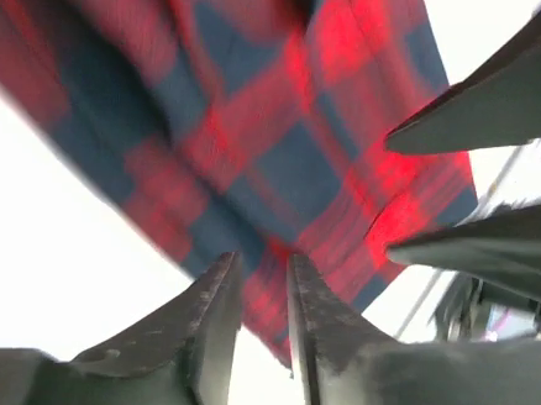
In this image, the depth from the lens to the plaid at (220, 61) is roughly 19.4cm.
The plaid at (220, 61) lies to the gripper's left.
